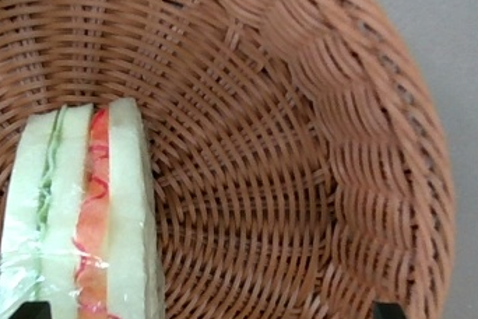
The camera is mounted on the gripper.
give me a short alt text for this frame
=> A plastic-wrapped sandwich sits at the left of a round brown wicker basket.
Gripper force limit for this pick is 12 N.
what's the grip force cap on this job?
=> 12 N
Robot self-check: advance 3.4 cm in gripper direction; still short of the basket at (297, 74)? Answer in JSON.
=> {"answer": true}
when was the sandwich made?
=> The photo can't show when it was made.
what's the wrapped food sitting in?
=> A woven wicker basket
